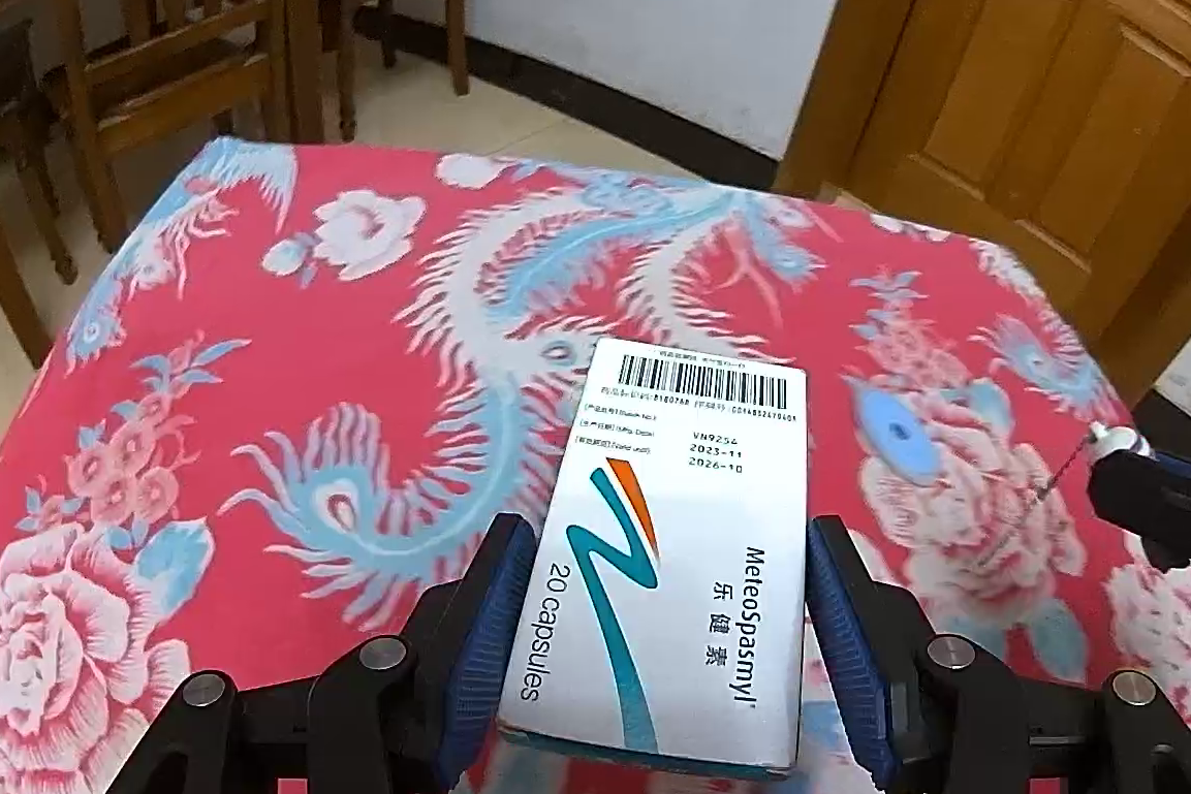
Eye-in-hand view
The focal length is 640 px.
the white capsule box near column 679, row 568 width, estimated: 49 millimeters
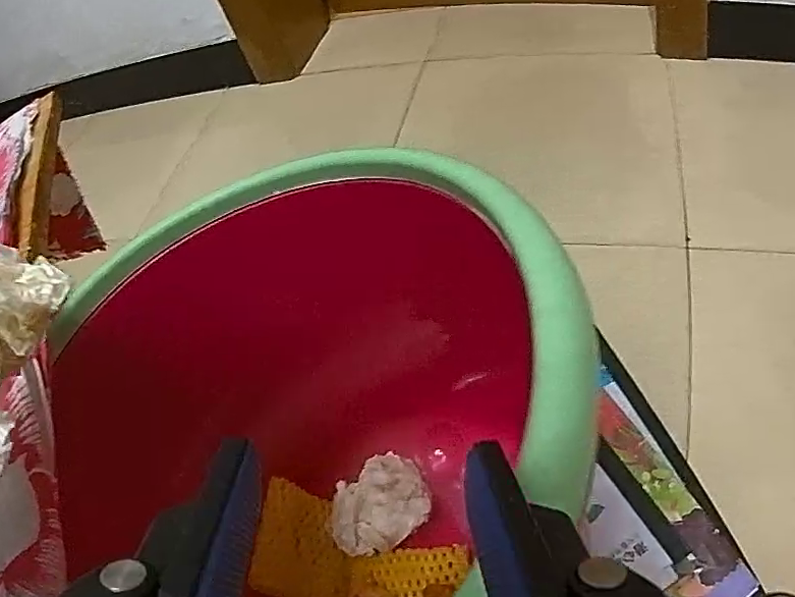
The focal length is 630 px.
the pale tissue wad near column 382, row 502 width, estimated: 51 millimeters
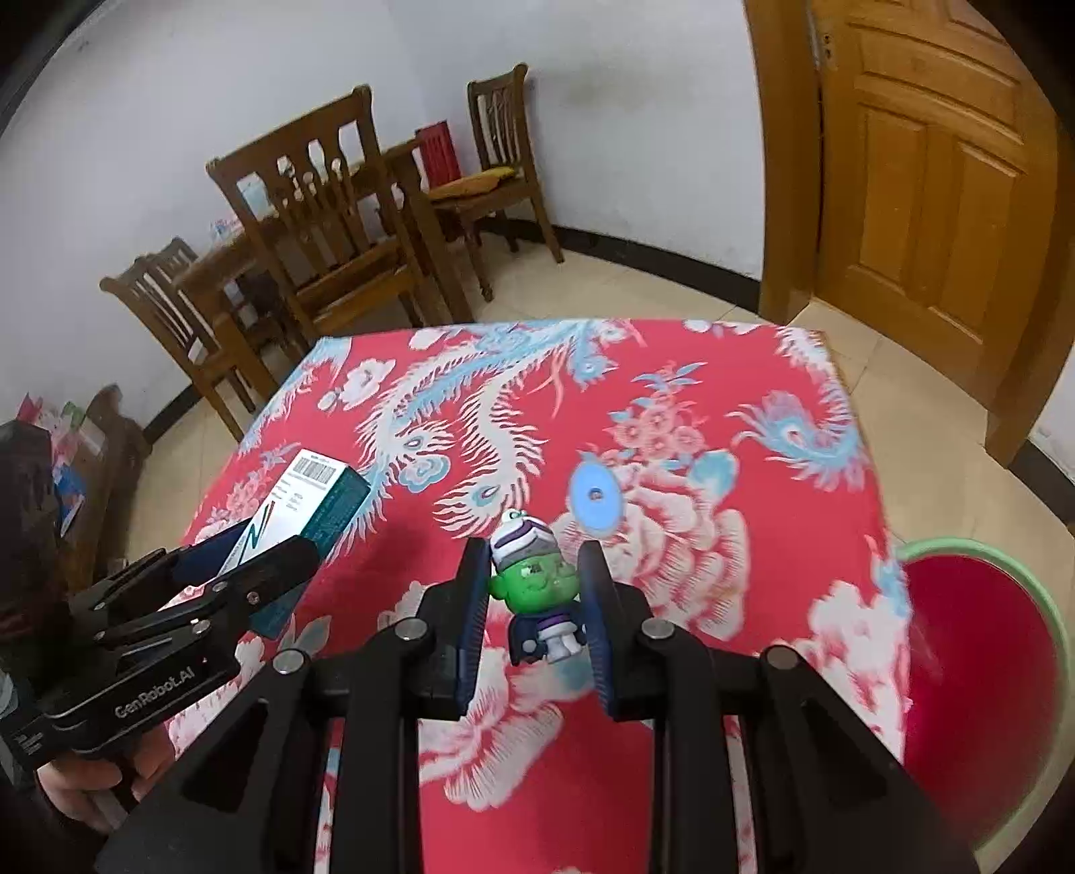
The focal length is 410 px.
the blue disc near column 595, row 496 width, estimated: 31 millimeters
